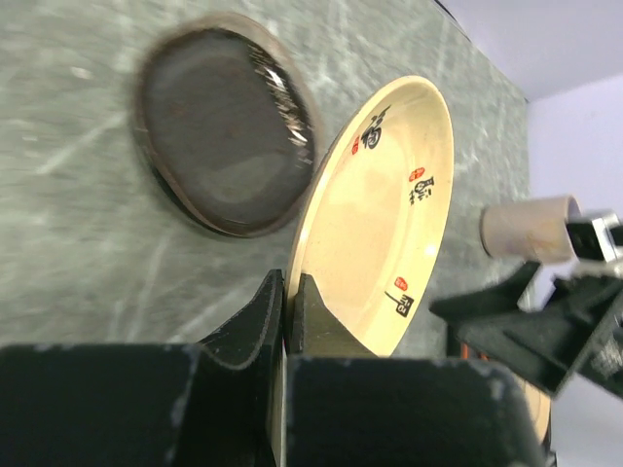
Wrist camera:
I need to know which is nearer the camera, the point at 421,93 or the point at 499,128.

the point at 421,93

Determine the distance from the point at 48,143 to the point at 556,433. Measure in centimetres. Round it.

92 centimeters

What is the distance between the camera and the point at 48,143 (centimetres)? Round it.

21 centimeters

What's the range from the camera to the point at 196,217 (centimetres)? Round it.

24 centimeters

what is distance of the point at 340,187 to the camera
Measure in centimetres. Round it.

17 centimeters

